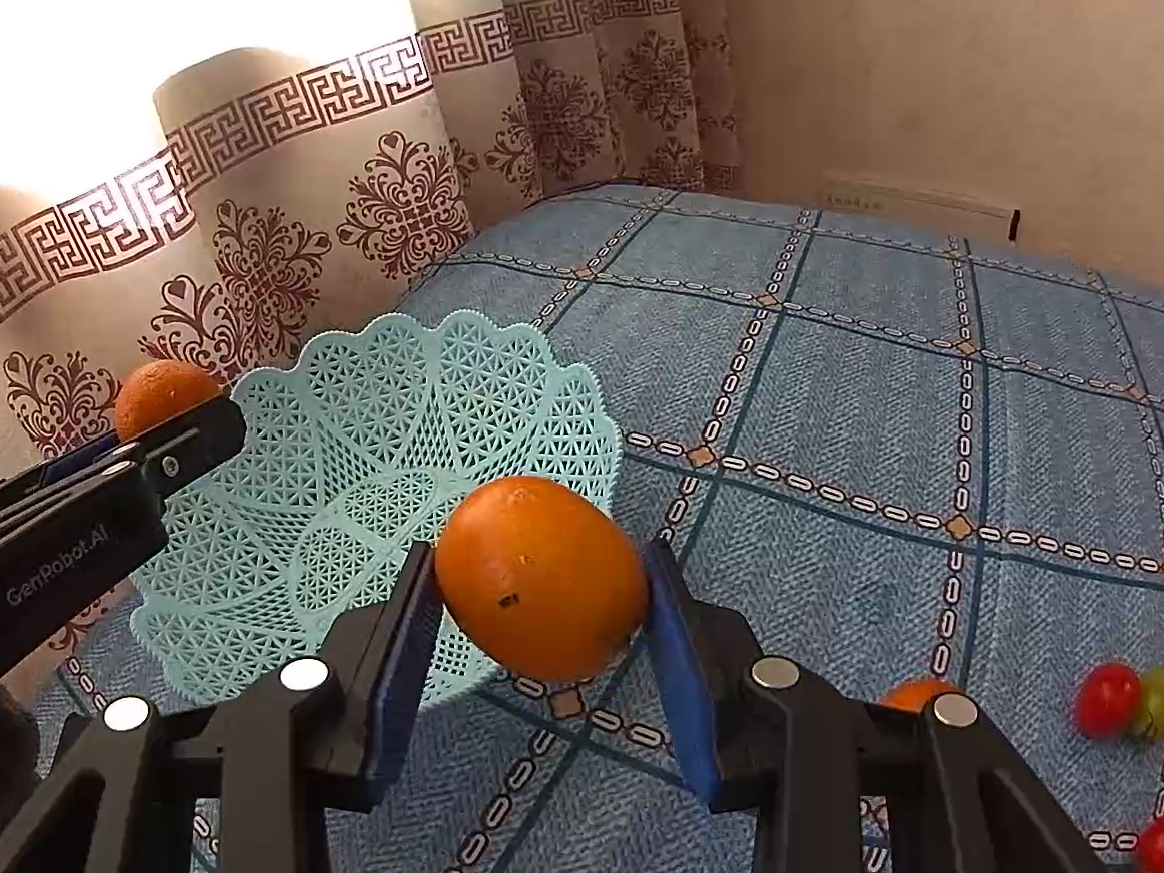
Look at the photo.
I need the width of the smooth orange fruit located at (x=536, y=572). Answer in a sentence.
The estimated width of the smooth orange fruit located at (x=536, y=572) is 3.9 cm.
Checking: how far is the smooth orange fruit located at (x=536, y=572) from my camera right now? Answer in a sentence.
The z-distance from the camera to the smooth orange fruit located at (x=536, y=572) is 10.2 cm.
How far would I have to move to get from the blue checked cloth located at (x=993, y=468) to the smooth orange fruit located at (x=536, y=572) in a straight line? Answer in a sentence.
distance from the blue checked cloth located at (x=993, y=468) to the smooth orange fruit located at (x=536, y=572) is roughly 25.6 cm
